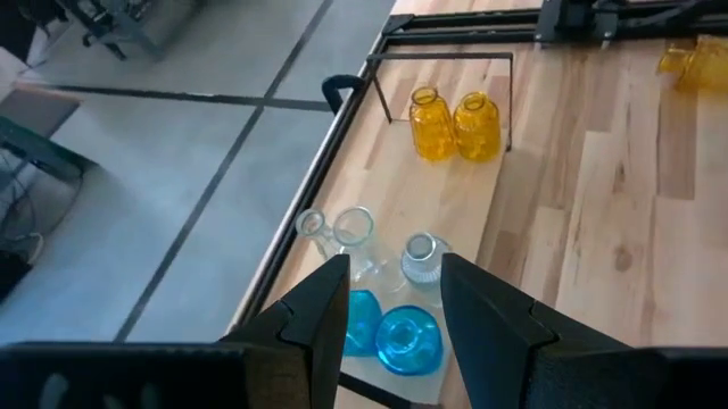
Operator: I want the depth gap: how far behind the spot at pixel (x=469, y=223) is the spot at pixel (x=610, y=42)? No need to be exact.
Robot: Approx. 13 centimeters
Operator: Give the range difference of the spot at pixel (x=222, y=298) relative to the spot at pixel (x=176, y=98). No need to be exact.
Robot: Approx. -106 centimeters
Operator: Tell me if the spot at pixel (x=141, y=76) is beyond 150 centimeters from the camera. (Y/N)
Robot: Y
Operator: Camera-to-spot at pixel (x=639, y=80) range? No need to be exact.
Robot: Approx. 57 centimeters
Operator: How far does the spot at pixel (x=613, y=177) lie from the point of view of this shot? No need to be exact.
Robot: Approx. 51 centimeters
